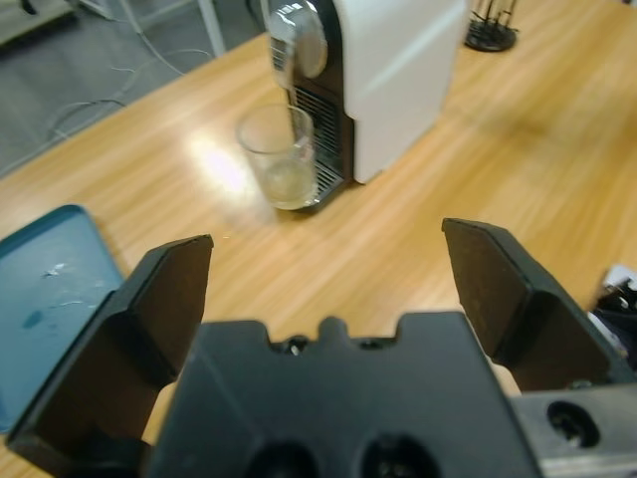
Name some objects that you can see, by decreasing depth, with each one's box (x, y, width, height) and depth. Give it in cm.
black metal rack: [465, 0, 53, 53]; 54.4 cm
black plastic part: [465, 20, 53, 33]; 53.8 cm
blue tray: [0, 205, 123, 227]; 33.9 cm
clear glass cup: [237, 104, 81, 106]; 33.3 cm
white coffee machine: [263, 0, 206, 205]; 26.9 cm
black plastic part: [443, 219, 193, 171]; 7.5 cm
black plastic part: [7, 236, 206, 242]; 6.1 cm
black plastic part: [149, 313, 391, 165]; 4.5 cm

